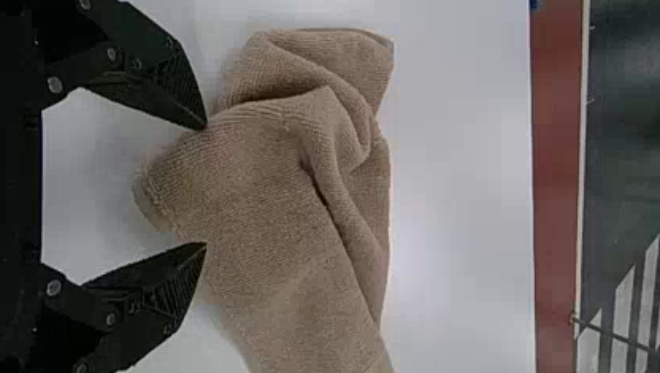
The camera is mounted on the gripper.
Q: 410 millimetres: is the point at 234,315 farther than that from the camera? Answer yes or no.
A: no
Q: Let me know whether the point at 338,261 is farther from the camera than 500 millimetres. Answer yes or no.
A: no
Q: I need to know if the point at 579,300 is closer than 1000 millimetres to the camera. Answer yes or no.
A: no
Q: distance camera the point at 260,70
Measure in millimetres.
A: 227 millimetres
Q: Determine whether the point at 432,257 is positioned at a distance of less than 600 millimetres from the camera. Answer yes or no.
A: yes
Q: Along the viewing direction, how far away is the point at 395,359? Measure in millimetres.
A: 365 millimetres
Q: Is the point at 516,230 out past 200 millimetres from the camera? Answer yes or no.
A: yes
Q: Work out how far the point at 432,257 is from the point at 579,300. Measure in millimetres.
A: 3412 millimetres
